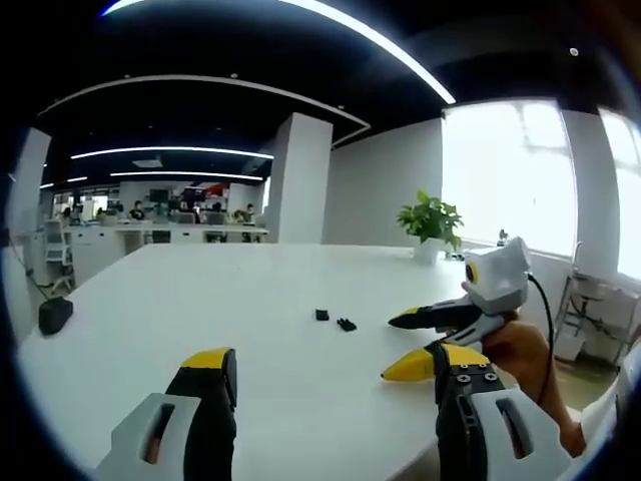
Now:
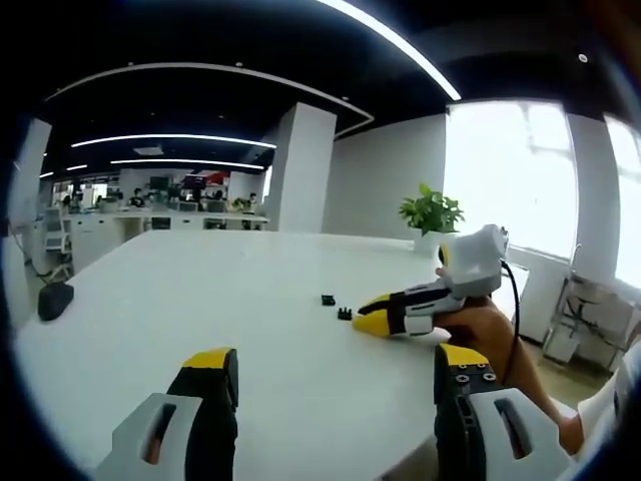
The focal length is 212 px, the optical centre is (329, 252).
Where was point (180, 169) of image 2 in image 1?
[180, 182]
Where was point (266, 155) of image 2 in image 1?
[265, 166]
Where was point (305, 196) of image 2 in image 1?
[305, 207]
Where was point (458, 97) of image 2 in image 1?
[452, 101]
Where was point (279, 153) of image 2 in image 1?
[277, 164]
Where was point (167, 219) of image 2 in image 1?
[167, 232]
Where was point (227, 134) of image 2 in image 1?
[225, 146]
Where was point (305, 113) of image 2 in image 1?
[302, 123]
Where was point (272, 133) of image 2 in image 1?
[270, 144]
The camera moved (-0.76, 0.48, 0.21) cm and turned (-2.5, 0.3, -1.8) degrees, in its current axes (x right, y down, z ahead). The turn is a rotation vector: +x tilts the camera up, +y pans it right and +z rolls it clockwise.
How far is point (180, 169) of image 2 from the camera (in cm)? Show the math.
Same point in image 1: (180, 182)
Lens distortion: too large to triangulate
Depth: about 418.5 cm
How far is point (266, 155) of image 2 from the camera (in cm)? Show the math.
Same point in image 1: (265, 166)
Lens distortion: too large to triangulate
Depth: about 466.6 cm
